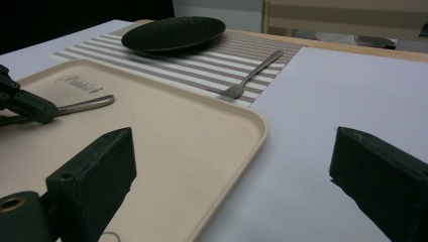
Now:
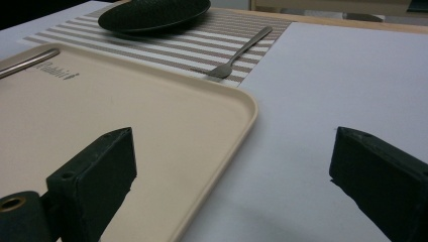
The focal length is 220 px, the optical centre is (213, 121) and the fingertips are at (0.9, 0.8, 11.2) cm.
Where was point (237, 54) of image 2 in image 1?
[249, 76]
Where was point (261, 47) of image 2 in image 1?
[272, 70]
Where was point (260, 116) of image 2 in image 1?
[270, 136]
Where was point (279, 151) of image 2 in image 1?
[286, 170]
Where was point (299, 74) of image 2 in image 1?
[307, 97]
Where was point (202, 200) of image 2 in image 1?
[214, 211]
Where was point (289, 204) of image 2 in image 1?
[295, 220]
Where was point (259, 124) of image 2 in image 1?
[269, 143]
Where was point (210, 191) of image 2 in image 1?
[222, 203]
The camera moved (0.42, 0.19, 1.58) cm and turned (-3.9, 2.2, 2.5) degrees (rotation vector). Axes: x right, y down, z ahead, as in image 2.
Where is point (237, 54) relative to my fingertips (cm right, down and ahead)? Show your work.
Same point in image 1: (249, 76)
Lens distortion: small
With the camera's turn undone = (249, 76) rotated by (3.9, -2.2, -2.5) degrees = (239, 59)
Parallax in y = 59 - 54 = 5 px, too small to triangulate
Depth ≈ 28.2 cm
Right of the camera = (x - centre x) · depth / focal length = (237 - 213) · 28.2 / 220 = 3.1 cm
Down from the camera = (y - centre y) · depth / focal length = (54 - 121) · 28.2 / 220 = -8.6 cm
From the fingertips = (right, down, depth) - fingertips = (3.1, -8.6, 28.2) - (0.9, 0.8, 11.2) = (2.2, -9.4, 17.0) cm
Would closing now pinch that exact spot? no
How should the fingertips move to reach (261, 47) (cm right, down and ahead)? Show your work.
Same point in image 1: (272, 70)
Lens distortion: small
With the camera's turn undone = (272, 70) rotated by (3.9, -2.2, -2.5) degrees = (261, 52)
Parallax in y = 52 - 47 = 5 px, too small to triangulate
Depth ≈ 30.2 cm
Right of the camera = (x - centre x) · depth / focal length = (261 - 213) · 30.2 / 220 = 6.6 cm
Down from the camera = (y - centre y) · depth / focal length = (47 - 121) · 30.2 / 220 = -10.2 cm
From the fingertips = (right, down, depth) - fingertips = (6.6, -10.2, 30.2) - (0.9, 0.8, 11.2) = (5.7, -11.0, 19.0) cm
Would closing now pinch that exact spot? no
